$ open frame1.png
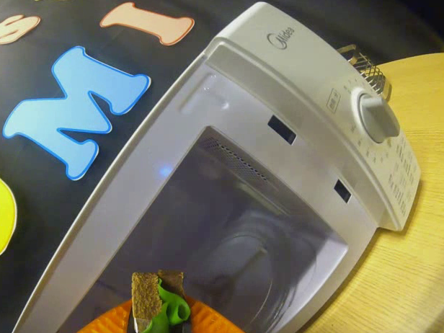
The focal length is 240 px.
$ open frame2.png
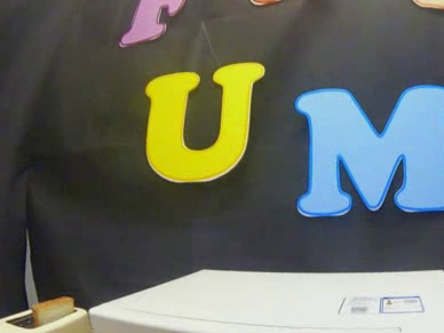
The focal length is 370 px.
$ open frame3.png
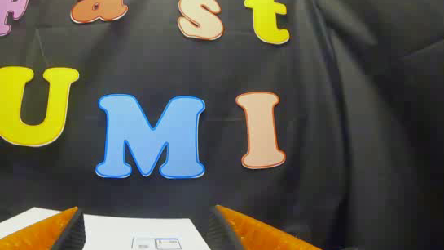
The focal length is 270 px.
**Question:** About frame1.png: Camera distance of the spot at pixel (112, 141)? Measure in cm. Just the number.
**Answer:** 49.7

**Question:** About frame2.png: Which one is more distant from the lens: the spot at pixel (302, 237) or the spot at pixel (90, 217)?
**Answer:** spot at pixel (90, 217)

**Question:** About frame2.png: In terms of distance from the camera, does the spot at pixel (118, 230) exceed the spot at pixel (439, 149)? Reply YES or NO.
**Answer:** YES

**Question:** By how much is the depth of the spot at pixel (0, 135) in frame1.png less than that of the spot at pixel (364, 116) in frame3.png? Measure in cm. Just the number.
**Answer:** 39.0

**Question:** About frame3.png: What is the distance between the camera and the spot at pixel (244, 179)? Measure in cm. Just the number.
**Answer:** 83.3

